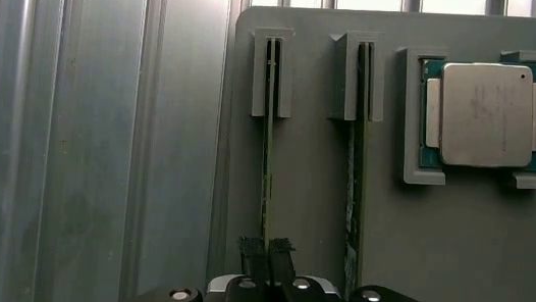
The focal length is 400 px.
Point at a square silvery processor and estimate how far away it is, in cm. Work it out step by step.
Location: (485, 96)
Opposite edges: (485, 167), (488, 63)
Span in pixels = √((488 - 485)² + (167 - 63)²) = 104 px
Physical span ≈ 4.2 cm
Distance = focal length · physical span / span in pixels = 400 · 4.2 / 104 = 16.2 cm
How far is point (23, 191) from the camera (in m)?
0.188
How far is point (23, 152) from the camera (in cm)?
18.8
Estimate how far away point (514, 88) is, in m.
0.164
